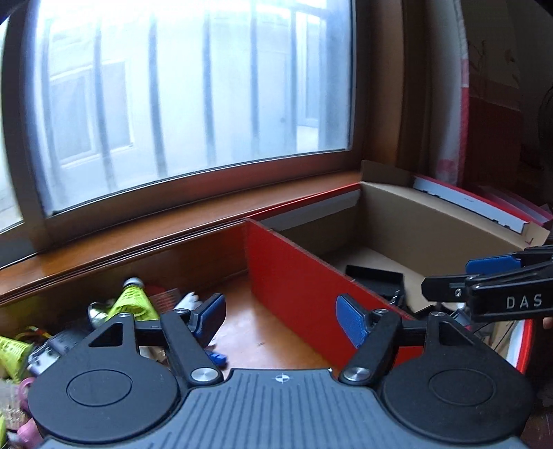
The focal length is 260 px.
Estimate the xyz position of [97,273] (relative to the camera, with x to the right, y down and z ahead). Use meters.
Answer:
(-0.234, 0.047, 0.264)

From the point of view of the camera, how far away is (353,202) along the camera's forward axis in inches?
16.91

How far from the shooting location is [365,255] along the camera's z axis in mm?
447

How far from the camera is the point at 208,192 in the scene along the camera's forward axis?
1.407 feet

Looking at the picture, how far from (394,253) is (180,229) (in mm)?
356

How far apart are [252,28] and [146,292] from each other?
0.581 metres

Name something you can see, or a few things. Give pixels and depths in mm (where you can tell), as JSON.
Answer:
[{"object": "yellow shuttlecock", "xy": [133, 302], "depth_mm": 238}, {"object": "big barred window", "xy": [194, 104]}, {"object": "wooden desk", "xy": [238, 332], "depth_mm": 303}, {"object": "wooden sill", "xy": [138, 235], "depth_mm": 323}]

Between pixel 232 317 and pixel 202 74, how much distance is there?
479 mm

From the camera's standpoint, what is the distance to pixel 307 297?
258 mm

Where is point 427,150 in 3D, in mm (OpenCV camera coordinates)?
(378, -226, 573)

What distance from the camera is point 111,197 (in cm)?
33.2

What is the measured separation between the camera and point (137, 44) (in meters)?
0.341

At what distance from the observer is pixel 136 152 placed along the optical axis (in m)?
0.449

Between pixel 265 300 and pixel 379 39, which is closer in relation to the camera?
pixel 265 300

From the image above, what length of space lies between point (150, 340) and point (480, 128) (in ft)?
2.796

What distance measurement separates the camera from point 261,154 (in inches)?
24.43

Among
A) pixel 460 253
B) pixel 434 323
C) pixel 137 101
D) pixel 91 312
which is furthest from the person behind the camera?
pixel 137 101

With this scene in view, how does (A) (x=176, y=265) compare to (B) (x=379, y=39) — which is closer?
(A) (x=176, y=265)
